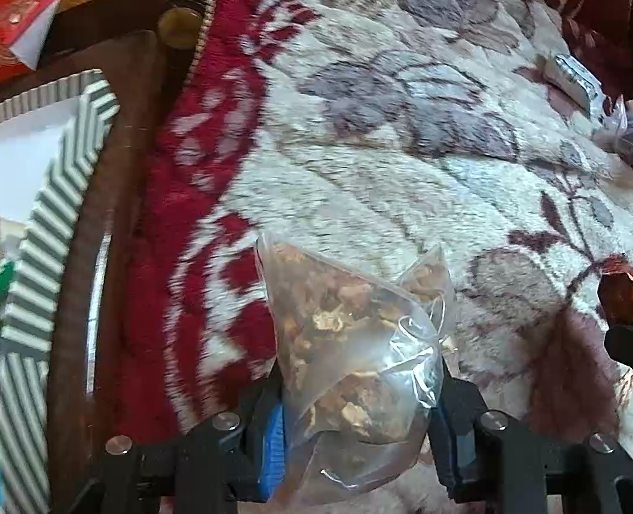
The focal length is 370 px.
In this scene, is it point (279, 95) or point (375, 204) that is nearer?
point (375, 204)

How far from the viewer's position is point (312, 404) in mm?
84

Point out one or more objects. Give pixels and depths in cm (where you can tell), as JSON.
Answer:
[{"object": "striped box", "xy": [44, 223], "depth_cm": 15.7}, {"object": "red patterned cloth", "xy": [3, 8]}, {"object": "flowered blanket", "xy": [421, 139], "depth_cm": 20.1}, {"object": "silver packet", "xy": [573, 76], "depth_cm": 23.6}]

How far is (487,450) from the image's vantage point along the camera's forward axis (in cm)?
6.6

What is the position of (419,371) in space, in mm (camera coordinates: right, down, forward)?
(27, 30, 91)

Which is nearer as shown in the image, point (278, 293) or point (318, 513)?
point (278, 293)

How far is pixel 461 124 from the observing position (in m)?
0.20

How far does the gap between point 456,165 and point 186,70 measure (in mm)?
252

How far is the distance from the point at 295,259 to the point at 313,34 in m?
0.24

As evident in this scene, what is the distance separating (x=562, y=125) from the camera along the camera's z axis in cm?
23.0

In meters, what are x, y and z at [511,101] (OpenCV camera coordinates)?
(0.147, -0.120, 0.235)

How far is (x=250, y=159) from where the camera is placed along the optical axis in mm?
210

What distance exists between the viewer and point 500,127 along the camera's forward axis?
0.20 metres

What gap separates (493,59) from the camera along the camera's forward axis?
0.26 m

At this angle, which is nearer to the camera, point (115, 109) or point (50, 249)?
point (50, 249)

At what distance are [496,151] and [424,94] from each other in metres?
0.07

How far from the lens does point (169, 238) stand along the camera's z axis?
20.4cm

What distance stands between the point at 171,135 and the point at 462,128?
191 mm
